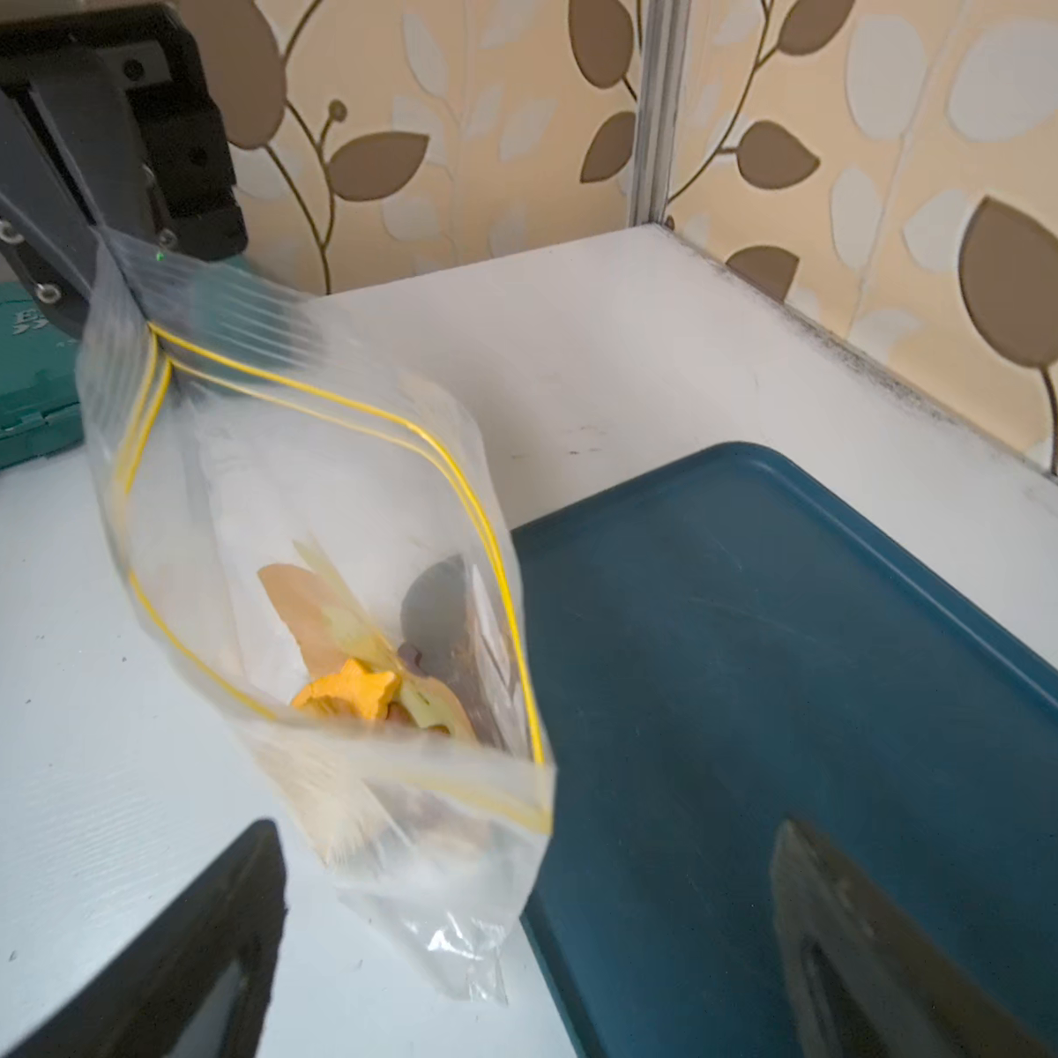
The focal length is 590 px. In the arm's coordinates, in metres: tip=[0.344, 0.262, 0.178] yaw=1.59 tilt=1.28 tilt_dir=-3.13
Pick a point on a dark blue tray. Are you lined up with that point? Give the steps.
Dark blue tray: pixel (766, 674)
Spot straight below the gripper: (521, 1039)
Error right in the picture: about 0.122 m
Error up in the picture: about 0.132 m
Picture right, in the arm's axes = (cos(yaw), sin(yaw)) = (cos(1.59), sin(1.59)) = (-0.019, 1.000)
Picture up, in the arm's axes = (-sin(yaw), cos(yaw)) = (-1.000, -0.019)
Move = error right * picture right + error up * picture up = 0.122 * (-0.019, 1.000) + 0.132 * (-1.000, -0.019) = (-0.134, 0.119) m
Target = tip + move = (0.344, 0.262) + (-0.134, 0.119) = (0.210, 0.381) m
Distance to move = sqrt((-0.134)^2 + 0.119^2) = 0.179 m
Lined up (within 0.02 m)? 0.179 >= 0.02, so no
